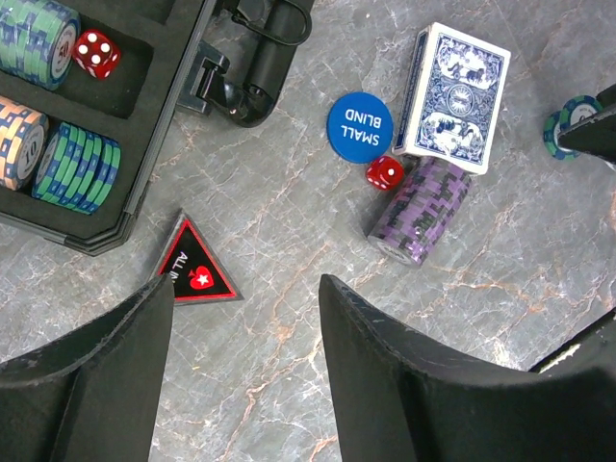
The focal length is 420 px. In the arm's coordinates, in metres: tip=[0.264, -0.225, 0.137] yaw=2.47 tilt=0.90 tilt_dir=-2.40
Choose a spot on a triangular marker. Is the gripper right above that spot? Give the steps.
Triangular marker: pixel (189, 262)
Going straight down, the gripper lands at: (210, 262)
Gap right in the picture ≈ -0.013 m
Gap up in the picture ≈ 0.001 m
Picture right, in the arm's axes = (cos(yaw), sin(yaw)) = (cos(2.47), sin(2.47)) = (-0.783, 0.622)
Picture up, in the arm's axes = (-sin(yaw), cos(yaw)) = (-0.622, -0.783)
Move = gap right · picture right + gap up · picture up = -0.013 · (-0.783, 0.622) + 0.001 · (-0.622, -0.783) = (0.010, -0.009) m
Target = tip + move = (0.264, -0.225) + (0.010, -0.009) = (0.274, -0.234) m
Length of the move = √(0.010² + (-0.009)²) = 0.013 m
Lined up (within 0.02 m)? 0.013 < 0.02, so yes
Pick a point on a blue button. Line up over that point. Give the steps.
Blue button: pixel (359, 124)
Going straight down, the gripper lands at: (210, 262)
Gap right in the picture ≈ 0.102 m
Gap up in the picture ≈ 0.093 m
Picture right, in the arm's axes = (cos(yaw), sin(yaw)) = (cos(2.47), sin(2.47)) = (-0.783, 0.622)
Picture up, in the arm's axes = (-sin(yaw), cos(yaw)) = (-0.622, -0.783)
Move = gap right · picture right + gap up · picture up = 0.102 · (-0.783, 0.622) + 0.093 · (-0.622, -0.783) = (-0.138, -0.009) m
Target = tip + move = (0.264, -0.225) + (-0.138, -0.009) = (0.126, -0.234) m
Length of the move = √((-0.138)² + (-0.009)²) = 0.138 m
Lined up to begin with (within 0.02 m)? 0.138 ≥ 0.02, so no
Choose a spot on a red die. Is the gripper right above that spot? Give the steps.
Red die: pixel (98, 53)
Going straight down, the gripper lands at: (210, 262)
Gap right in the picture ≈ -0.061 m
Gap up in the picture ≈ 0.109 m
Picture right, in the arm's axes = (cos(yaw), sin(yaw)) = (cos(2.47), sin(2.47)) = (-0.783, 0.622)
Picture up, in the arm's axes = (-sin(yaw), cos(yaw)) = (-0.622, -0.783)
Move = gap right · picture right + gap up · picture up = -0.061 · (-0.783, 0.622) + 0.109 · (-0.622, -0.783) = (-0.020, -0.123) m
Target = tip + move = (0.264, -0.225) + (-0.020, -0.123) = (0.244, -0.348) m
Length of the move = √((-0.020)² + (-0.123)²) = 0.125 m
Lined up (within 0.02 m)? 0.125 ≥ 0.02, so no
